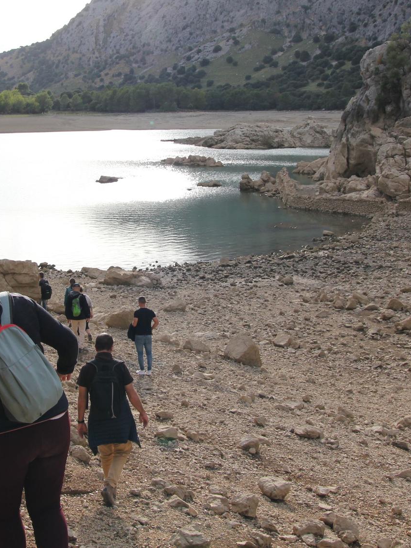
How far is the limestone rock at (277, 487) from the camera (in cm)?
534.4
